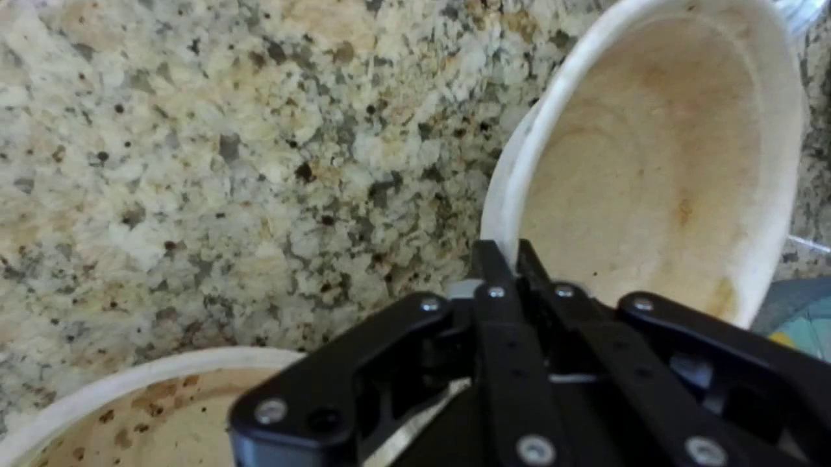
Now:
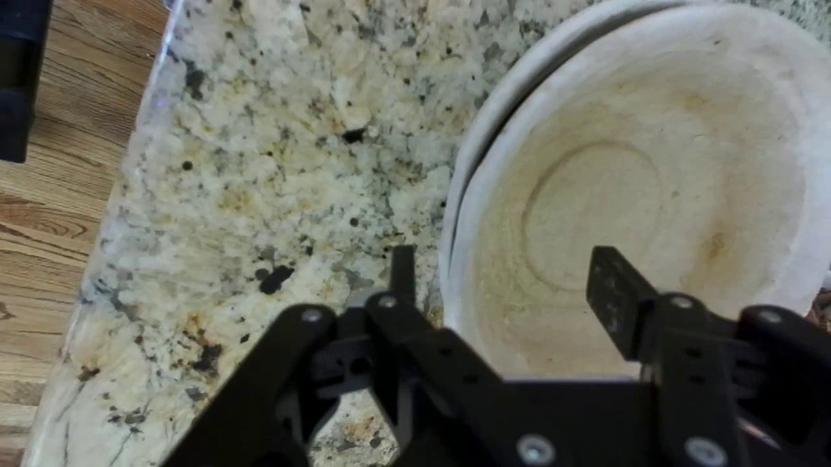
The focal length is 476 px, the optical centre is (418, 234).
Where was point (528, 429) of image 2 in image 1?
on the gripper
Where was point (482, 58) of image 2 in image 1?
[152, 317]
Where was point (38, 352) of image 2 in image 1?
out of view
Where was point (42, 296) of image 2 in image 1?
out of view
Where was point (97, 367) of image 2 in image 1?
out of view
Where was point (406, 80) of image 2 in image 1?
[53, 321]
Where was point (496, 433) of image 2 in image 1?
on the gripper
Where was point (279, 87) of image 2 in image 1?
out of view
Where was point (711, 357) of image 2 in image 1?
on the gripper
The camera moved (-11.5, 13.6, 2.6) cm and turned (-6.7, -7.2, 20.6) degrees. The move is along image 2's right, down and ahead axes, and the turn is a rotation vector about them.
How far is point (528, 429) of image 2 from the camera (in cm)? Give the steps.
Match in image 1: it moves with the camera, so can't triangulate
Estimated depth ≈ 7.2 cm
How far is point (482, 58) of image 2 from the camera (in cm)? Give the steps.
Match in image 1: (152, 317)
Lens distortion: small
With the camera's turn undone = (152, 317) rotated by (6.7, 7.2, -20.6) degrees = (262, 330)
Shift in y = 330 − 58 = 272 px
Pixels from centre = 330 − 234 = 96 px
Depth = (focal length × move down − pixels from centre × move ahead) / shift = (476 × 13.6 − 96 × 2.6) / 272 = (6473.6 − 249.6) / 272 = 6224 / 272 = 22.9 cm
